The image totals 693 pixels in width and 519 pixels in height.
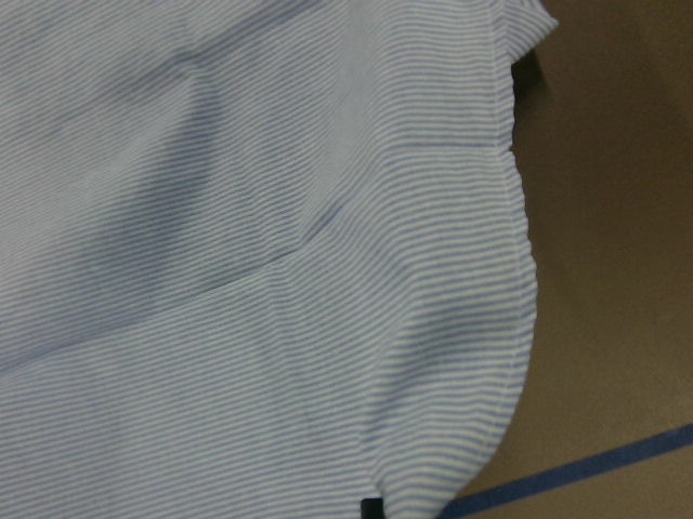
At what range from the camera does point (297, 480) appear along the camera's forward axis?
0.189 m

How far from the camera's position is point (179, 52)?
23.1 cm

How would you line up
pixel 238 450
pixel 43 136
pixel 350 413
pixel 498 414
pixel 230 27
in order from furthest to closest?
pixel 43 136 → pixel 230 27 → pixel 238 450 → pixel 350 413 → pixel 498 414

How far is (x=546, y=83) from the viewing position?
0.218m

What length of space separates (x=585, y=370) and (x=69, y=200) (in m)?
0.254

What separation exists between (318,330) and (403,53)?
0.112 metres

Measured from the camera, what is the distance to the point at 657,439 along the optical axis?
226 mm

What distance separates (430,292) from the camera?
160mm

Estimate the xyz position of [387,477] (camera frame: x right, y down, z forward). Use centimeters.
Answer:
(1.2, 6.8, 15.5)

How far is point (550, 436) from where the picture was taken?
23.3cm

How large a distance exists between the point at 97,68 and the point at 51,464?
184mm

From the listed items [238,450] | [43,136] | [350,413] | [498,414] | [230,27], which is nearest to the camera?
[498,414]

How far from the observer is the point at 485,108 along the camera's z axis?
7.46 inches

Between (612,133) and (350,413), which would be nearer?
(350,413)

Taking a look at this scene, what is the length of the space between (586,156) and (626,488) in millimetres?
154

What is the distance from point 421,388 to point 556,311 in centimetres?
9.9

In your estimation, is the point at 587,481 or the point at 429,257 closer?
the point at 429,257

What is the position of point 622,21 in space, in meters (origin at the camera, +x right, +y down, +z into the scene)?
(0.116, -0.100, 0.210)

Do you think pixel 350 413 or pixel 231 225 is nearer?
pixel 350 413

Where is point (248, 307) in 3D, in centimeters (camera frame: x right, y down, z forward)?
(-4.5, 2.2, 22.5)

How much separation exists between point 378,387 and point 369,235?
54mm

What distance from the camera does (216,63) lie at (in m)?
0.233

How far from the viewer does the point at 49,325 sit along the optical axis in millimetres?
228
